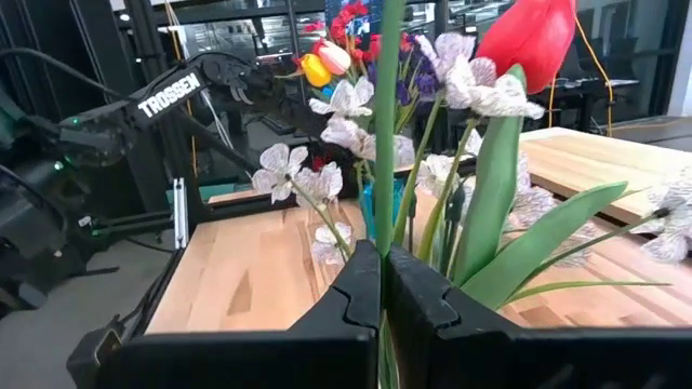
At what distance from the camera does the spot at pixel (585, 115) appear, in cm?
283.6 centimeters

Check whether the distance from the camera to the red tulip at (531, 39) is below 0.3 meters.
Yep

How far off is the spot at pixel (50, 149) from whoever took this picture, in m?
0.374 meters

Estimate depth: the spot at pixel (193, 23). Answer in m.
3.122 meters

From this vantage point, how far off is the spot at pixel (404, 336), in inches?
3.0 inches

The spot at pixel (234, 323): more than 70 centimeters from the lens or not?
Nope

